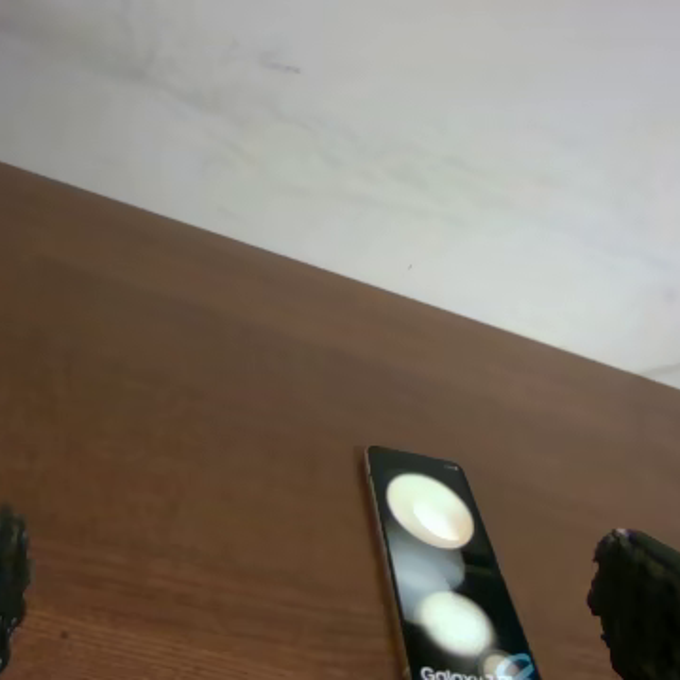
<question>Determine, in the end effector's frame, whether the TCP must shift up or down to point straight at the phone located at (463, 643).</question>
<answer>down</answer>
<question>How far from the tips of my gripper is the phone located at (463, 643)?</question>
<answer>0.244 meters</answer>
